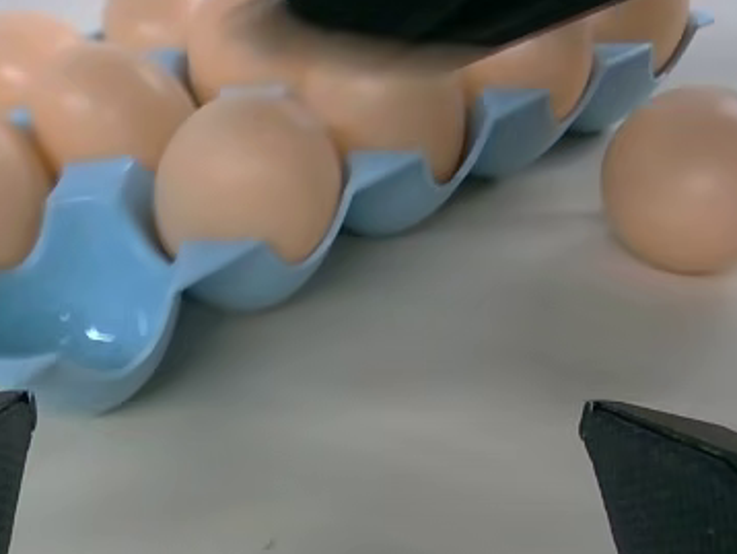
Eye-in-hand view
The egg at x=250, y=171 is roughly 42 millimetres across.
From the viewpoint of this photo, the egg at x=250, y=171 is 177 millimetres away.
